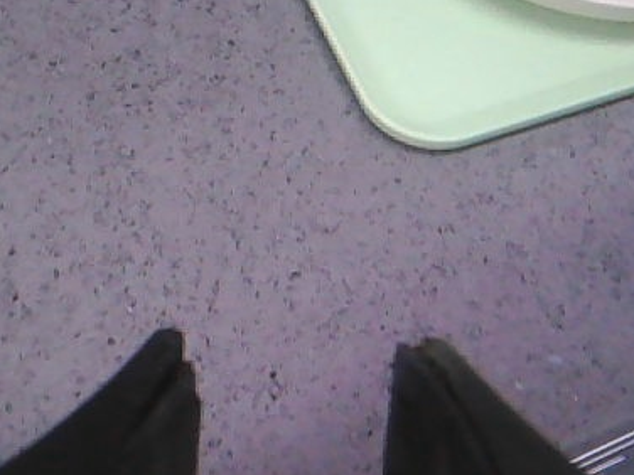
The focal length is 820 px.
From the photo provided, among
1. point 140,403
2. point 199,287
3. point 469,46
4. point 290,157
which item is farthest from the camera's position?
point 469,46

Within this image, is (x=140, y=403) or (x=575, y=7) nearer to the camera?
(x=140, y=403)

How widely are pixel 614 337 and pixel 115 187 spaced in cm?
20.2

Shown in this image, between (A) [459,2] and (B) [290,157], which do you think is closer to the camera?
(B) [290,157]

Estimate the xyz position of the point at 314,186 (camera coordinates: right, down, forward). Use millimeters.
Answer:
(-1, -21, 338)

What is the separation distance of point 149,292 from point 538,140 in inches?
6.90

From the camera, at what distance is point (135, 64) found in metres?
0.362

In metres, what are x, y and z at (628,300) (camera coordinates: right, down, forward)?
(0.120, 0.024, 0.322)

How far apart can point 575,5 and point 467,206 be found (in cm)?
10.5

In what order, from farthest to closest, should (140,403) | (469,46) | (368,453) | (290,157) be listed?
(469,46) > (290,157) > (368,453) > (140,403)

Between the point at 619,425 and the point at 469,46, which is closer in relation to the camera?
the point at 619,425

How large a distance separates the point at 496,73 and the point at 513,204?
0.216 ft

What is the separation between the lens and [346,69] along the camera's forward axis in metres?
0.351

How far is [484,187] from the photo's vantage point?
34.2 centimetres

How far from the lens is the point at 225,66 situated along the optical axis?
1.193 feet

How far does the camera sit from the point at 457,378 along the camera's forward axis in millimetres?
104

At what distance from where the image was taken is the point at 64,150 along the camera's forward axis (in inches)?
13.35

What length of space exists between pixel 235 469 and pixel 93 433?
0.673ft

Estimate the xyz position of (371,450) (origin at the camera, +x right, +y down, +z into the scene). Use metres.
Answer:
(0.019, 0.073, 0.289)

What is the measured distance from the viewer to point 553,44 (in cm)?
37.5

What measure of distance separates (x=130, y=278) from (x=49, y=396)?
51mm

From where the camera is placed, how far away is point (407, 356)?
11.6 cm

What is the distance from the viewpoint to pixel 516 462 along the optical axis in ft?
0.281
